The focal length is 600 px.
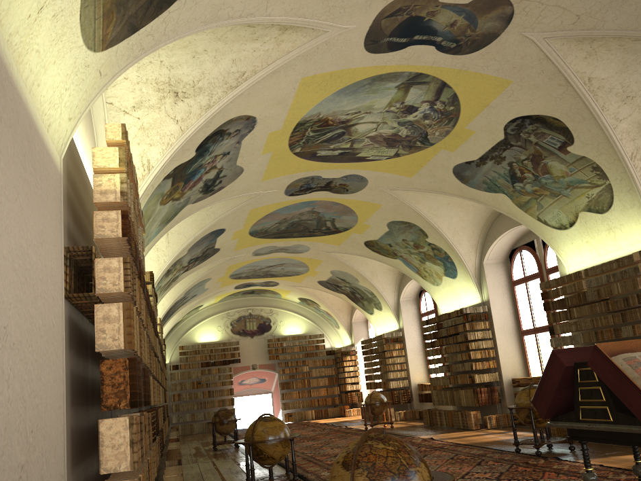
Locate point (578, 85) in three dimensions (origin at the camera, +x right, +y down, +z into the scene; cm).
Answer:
(484, -292, 1144)

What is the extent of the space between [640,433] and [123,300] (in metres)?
5.30

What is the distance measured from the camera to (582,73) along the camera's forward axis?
11.2 m

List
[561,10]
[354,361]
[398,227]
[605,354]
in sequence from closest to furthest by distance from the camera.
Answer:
1. [605,354]
2. [561,10]
3. [398,227]
4. [354,361]

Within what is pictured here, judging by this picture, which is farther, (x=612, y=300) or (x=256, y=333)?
(x=256, y=333)

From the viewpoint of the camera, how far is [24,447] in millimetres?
3725

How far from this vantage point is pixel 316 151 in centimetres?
1479

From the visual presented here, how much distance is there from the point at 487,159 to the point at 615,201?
3.04m

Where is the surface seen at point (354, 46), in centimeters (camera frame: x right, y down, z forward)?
(58, -329, 1029)

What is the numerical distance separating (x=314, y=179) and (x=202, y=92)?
24.2ft

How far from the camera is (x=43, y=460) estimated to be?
4230 millimetres

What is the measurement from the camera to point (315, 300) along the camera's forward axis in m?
34.4

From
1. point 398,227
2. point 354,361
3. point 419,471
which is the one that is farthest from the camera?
point 354,361

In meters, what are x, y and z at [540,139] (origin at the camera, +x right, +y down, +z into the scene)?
(4.84, -2.21, 13.34)

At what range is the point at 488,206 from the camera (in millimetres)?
16717

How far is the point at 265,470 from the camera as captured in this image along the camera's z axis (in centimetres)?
1445

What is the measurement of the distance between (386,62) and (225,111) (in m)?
3.12

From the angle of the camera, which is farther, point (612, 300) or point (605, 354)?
point (612, 300)

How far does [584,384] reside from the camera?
616cm

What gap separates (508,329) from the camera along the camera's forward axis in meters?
19.7

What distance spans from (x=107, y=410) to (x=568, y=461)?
29.1ft

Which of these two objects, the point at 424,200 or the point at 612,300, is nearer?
the point at 612,300

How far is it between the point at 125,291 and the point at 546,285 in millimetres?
12068
